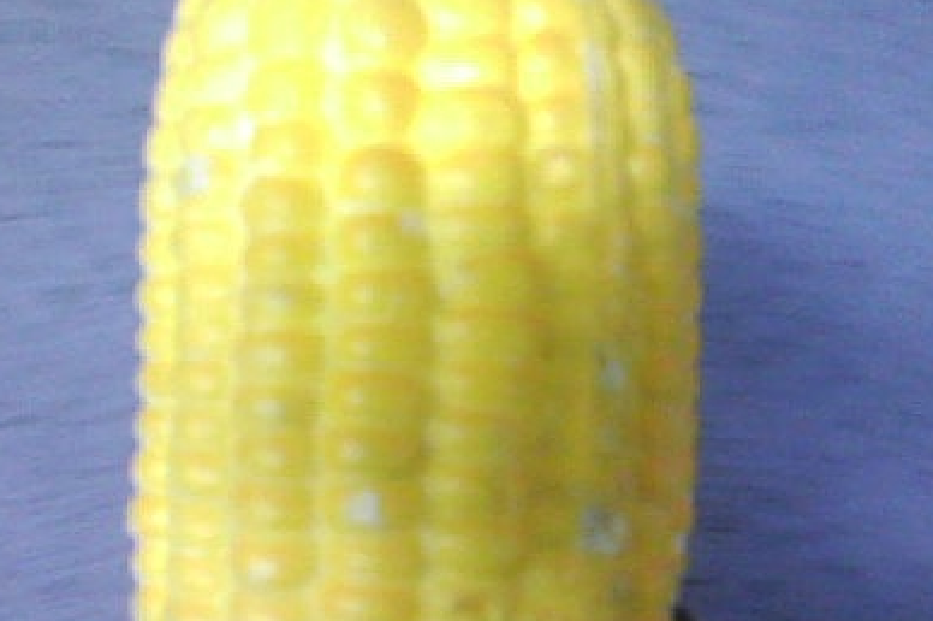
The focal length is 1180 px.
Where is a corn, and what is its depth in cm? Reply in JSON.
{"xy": [419, 251], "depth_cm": 8.3}
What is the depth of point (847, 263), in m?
0.26
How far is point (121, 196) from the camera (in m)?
0.26
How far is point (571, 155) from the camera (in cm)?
8.6
